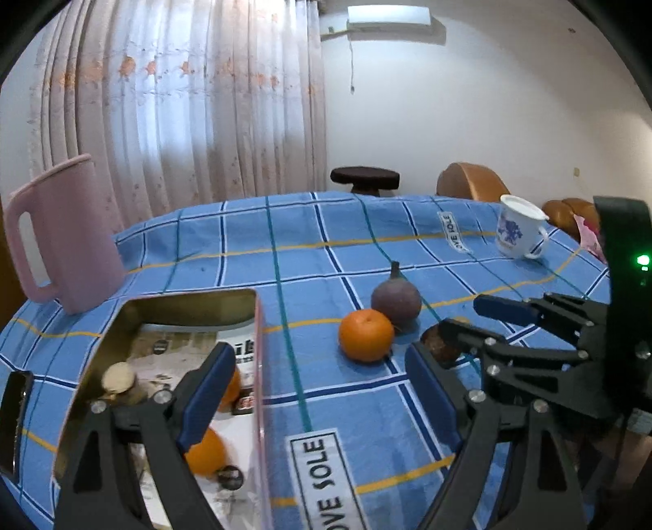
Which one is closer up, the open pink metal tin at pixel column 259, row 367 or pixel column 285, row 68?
the open pink metal tin at pixel column 259, row 367
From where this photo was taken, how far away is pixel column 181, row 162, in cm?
around 96.9 cm
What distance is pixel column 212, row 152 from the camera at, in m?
around 1.137 m
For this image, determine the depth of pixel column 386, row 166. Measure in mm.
around 2286 mm
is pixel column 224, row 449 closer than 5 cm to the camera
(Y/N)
N
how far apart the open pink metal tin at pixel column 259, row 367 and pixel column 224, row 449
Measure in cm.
around 6.2 cm
